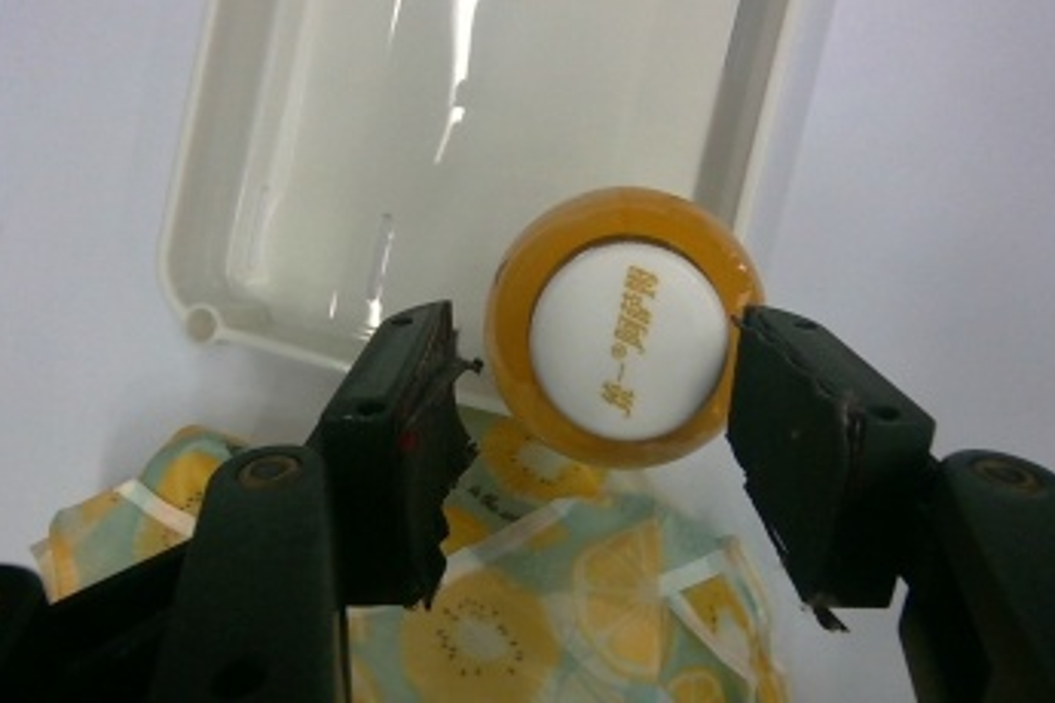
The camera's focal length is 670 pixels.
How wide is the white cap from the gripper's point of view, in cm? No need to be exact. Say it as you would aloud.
Three centimetres
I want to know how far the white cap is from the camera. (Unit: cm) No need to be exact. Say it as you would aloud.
Eleven centimetres
